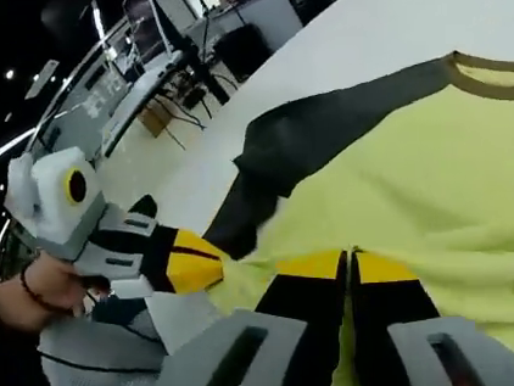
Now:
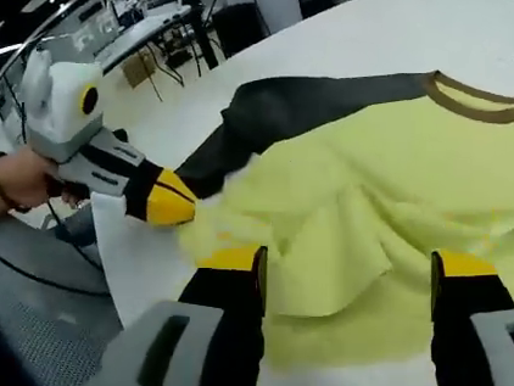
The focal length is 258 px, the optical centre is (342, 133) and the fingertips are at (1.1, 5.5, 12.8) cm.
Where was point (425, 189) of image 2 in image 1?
[475, 201]
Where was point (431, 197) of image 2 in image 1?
[484, 210]
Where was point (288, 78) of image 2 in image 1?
[298, 101]
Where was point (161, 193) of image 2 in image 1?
[179, 259]
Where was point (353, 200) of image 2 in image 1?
[398, 230]
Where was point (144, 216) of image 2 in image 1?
[171, 288]
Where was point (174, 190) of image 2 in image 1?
[194, 251]
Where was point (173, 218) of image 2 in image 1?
[202, 282]
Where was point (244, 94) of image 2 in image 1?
[255, 132]
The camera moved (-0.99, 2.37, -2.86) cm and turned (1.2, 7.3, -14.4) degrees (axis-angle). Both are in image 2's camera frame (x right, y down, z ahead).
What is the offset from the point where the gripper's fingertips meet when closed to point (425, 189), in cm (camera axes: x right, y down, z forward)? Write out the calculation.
Same point in image 1: (475, 201)
Lens distortion: too large to triangulate
Estimated depth ≈ 19.3 cm
Right of the camera ≈ 6.6 cm
Down from the camera ≈ 4.4 cm
From the fingertips = (right, down, depth) - fingertips = (6.6, 4.4, 19.3) - (1.1, 5.5, 12.8) = (5.5, -1.1, 6.5) cm
Between the fingers? no
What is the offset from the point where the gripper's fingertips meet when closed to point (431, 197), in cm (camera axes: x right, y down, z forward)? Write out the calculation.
Same point in image 1: (484, 210)
Lens distortion: too large to triangulate
Estimated depth ≈ 18.6 cm
Right of the camera ≈ 6.9 cm
Down from the camera ≈ 5.0 cm
From the fingertips = (right, down, depth) - fingertips = (6.9, 5.0, 18.6) - (1.1, 5.5, 12.8) = (5.8, -0.5, 5.8) cm
Between the fingers? no
